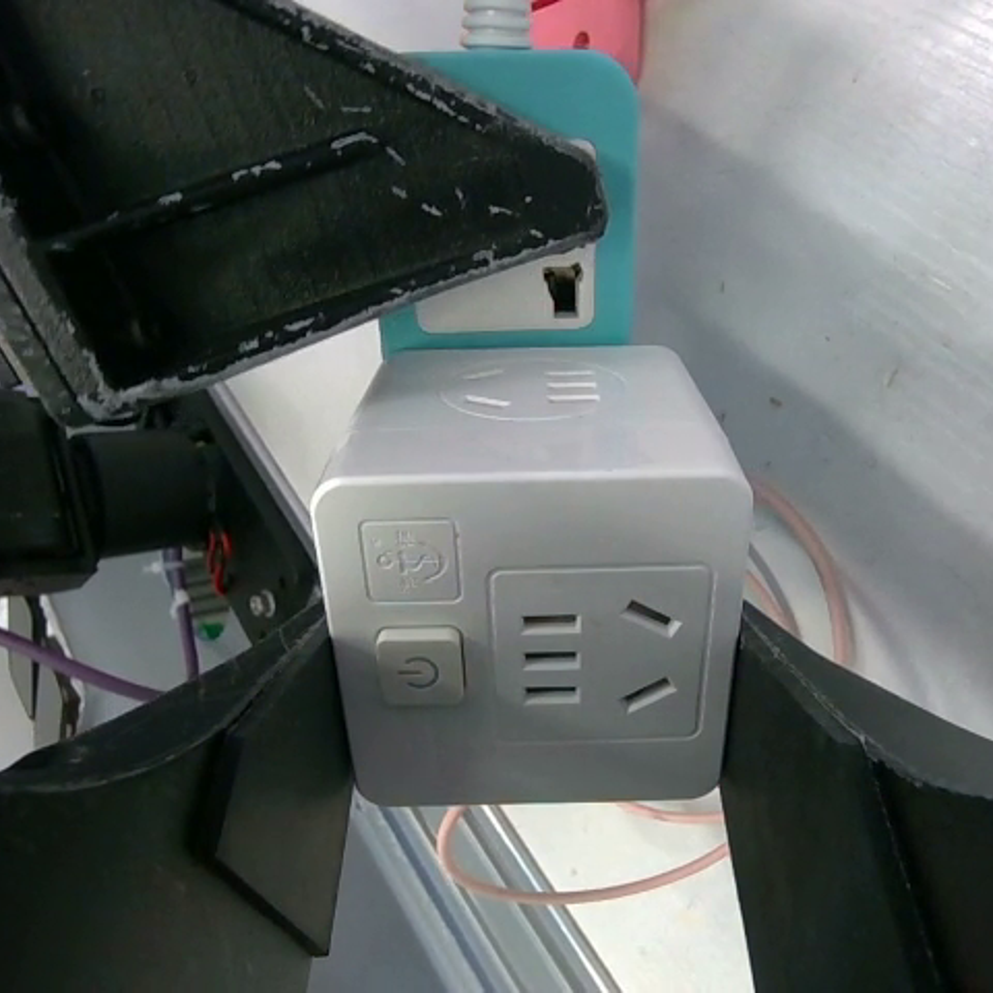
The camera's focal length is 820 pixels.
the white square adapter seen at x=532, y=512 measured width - 0.06 meters
